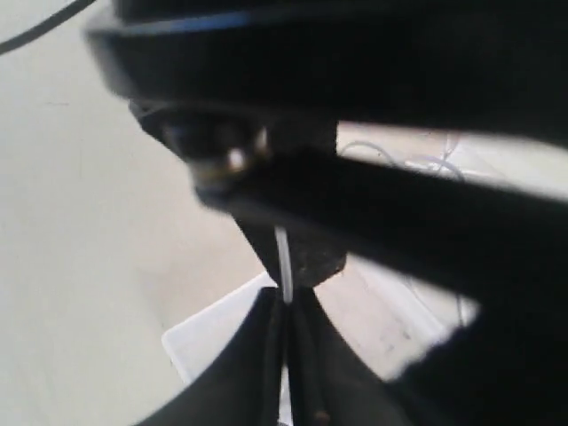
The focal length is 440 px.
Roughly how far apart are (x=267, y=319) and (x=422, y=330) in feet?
0.386

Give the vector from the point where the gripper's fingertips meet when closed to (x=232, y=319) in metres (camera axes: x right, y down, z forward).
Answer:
(-0.023, 0.025, 0.085)

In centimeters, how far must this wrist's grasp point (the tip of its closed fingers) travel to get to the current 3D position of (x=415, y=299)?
10.0

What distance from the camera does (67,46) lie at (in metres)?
0.366

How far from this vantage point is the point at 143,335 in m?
0.208

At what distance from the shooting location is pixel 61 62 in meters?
0.353

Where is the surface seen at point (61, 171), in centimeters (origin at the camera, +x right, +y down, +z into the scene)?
(-14.1, -1.6, 28.2)

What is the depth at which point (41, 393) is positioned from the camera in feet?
0.656

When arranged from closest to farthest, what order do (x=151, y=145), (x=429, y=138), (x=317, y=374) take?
(x=317, y=374) → (x=429, y=138) → (x=151, y=145)

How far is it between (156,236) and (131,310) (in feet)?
0.139

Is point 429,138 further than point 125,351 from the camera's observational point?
Yes

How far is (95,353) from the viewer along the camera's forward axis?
0.207 meters

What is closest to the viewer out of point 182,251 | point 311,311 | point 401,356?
point 311,311

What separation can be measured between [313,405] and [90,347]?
17.7cm

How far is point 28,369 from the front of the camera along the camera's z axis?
0.208 m

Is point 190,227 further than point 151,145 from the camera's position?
No

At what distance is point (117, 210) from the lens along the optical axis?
0.257 meters

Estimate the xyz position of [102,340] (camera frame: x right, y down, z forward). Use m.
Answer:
(-0.086, 0.068, 0.210)

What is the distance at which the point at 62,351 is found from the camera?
21.0 cm

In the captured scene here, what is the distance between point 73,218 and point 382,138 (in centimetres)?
18.9

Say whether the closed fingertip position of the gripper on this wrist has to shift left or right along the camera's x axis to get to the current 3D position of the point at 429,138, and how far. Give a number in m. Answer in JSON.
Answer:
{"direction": "right", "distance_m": 0.086}

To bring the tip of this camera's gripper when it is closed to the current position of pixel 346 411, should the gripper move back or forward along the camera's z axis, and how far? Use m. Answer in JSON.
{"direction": "back", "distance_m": 0.056}

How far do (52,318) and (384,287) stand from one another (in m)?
0.165

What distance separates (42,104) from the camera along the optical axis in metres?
0.325

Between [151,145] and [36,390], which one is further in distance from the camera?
[151,145]

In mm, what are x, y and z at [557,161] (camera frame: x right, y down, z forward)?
(148, -19, 239)

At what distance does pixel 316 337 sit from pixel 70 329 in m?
0.173
